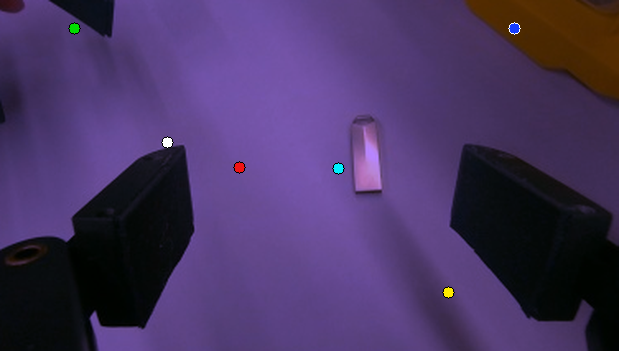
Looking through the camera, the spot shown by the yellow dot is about 144 mm away.
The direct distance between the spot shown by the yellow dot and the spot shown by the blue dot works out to 122 mm.
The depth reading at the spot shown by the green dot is 247 mm.
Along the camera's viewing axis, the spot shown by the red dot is 183 mm out.
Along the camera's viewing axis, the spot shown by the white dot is 198 mm out.
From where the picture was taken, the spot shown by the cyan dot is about 172 mm away.
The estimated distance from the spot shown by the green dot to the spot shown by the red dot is 177 mm.
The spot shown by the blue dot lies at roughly 166 mm from the camera.
